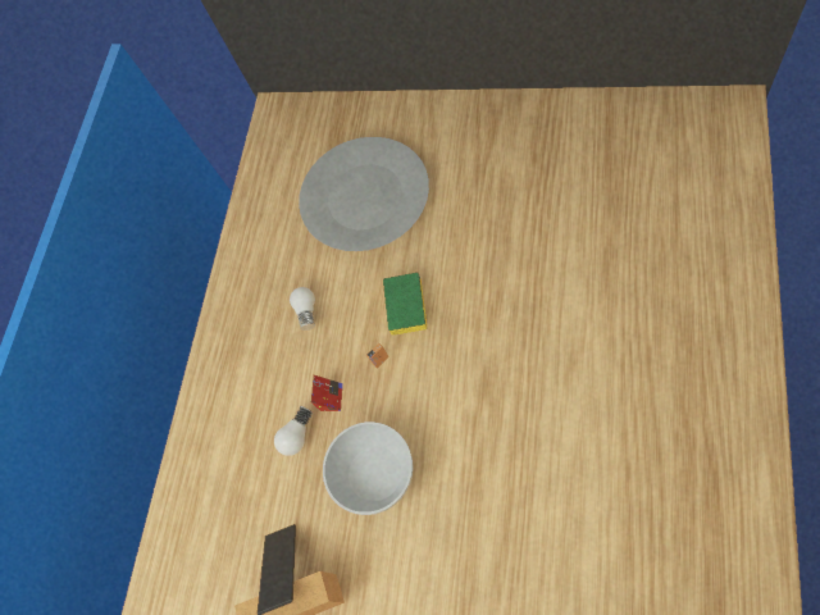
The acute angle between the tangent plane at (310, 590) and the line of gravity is 90 degrees.
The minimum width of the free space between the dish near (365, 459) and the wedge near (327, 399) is 0.061m.
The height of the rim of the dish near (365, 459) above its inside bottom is 0.051m.
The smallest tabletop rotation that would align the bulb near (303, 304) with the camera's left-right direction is 77 degrees.
